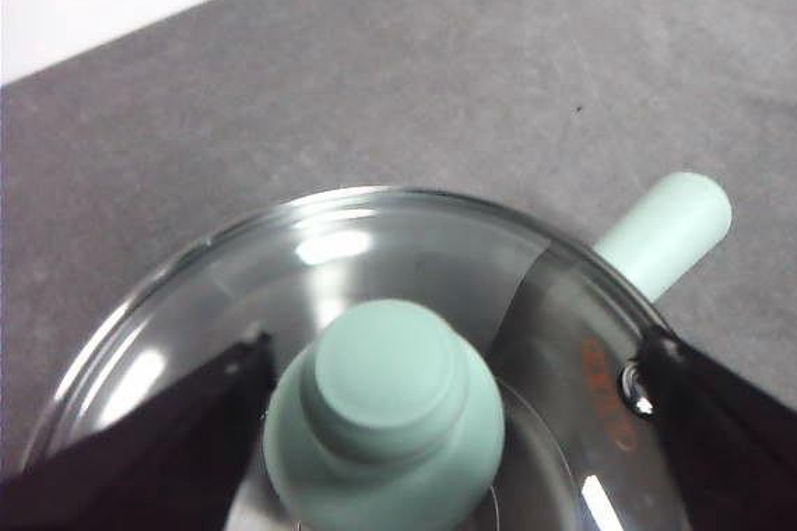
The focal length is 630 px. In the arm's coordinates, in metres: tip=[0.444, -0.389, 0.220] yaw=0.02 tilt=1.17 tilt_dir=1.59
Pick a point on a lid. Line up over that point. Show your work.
Lid: pixel (601, 371)
Going straight down, the gripper lands at: (462, 348)
Gap right in the image ≈ 0.036 m
Gap up in the image ≈ 0.018 m (measured parallel to the ground, though from here the point appears below the landing spot)
Image right, in the arm's axes = (cos(yaw), sin(yaw)) = (cos(0.02), sin(0.02)) = (1.000, 0.020)
Image up, in the arm's axes = (-sin(yaw), cos(yaw)) = (-0.020, 1.000)
Move = gap right × image right + gap up × image up = 0.036 × (1.000, 0.020) + 0.018 × (-0.020, 1.000) = (0.036, 0.019) m
New position = tip + move = (0.444, -0.389) + (0.036, 0.019) = (0.480, -0.370) m
Length of the move = √(0.036² + 0.019²) = 0.041 m
Lined up to begin with (within 0.02 m)? 0.041 ≥ 0.02, so no
